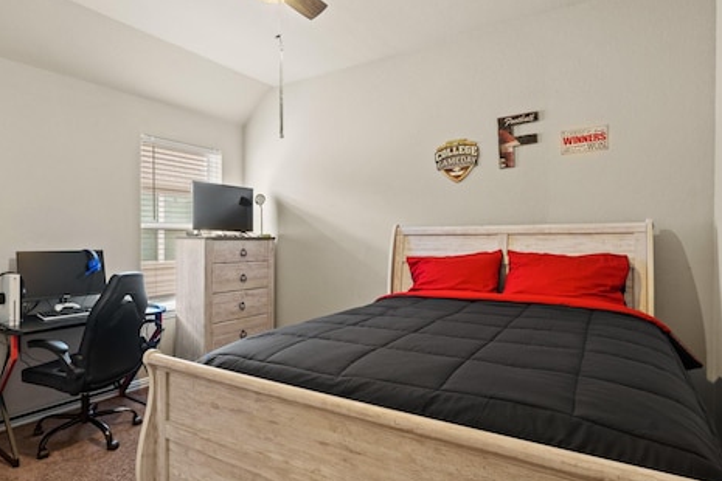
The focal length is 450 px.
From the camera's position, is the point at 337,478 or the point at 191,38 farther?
the point at 191,38

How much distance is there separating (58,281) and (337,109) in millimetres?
2515

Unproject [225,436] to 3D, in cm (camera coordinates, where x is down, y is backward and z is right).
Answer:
(58, -127, -40)

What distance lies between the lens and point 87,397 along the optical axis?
252 centimetres

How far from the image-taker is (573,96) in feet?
9.96

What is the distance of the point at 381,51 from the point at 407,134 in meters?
0.66

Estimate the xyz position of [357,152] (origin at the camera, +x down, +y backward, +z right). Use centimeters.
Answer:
(-72, -377, -4)

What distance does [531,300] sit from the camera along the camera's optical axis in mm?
2538

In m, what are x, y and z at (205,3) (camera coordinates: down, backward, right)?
(-1.46, -2.74, -0.97)

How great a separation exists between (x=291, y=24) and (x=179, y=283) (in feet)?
6.87

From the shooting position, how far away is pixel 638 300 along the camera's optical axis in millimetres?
2703

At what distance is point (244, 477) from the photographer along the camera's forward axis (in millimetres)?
1229

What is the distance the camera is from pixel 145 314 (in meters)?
2.69

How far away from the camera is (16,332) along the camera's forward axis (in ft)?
7.20

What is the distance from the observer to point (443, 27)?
3.22 metres

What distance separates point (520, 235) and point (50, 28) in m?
3.24

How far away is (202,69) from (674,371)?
3.53 metres

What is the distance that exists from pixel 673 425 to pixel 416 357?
24.1 inches

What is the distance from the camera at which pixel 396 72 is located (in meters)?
3.62

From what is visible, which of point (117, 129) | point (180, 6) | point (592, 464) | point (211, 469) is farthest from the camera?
point (117, 129)

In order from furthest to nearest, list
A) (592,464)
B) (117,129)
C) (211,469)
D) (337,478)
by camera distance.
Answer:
1. (117,129)
2. (211,469)
3. (337,478)
4. (592,464)

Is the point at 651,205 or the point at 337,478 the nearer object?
the point at 337,478

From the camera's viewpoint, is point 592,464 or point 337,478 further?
point 337,478
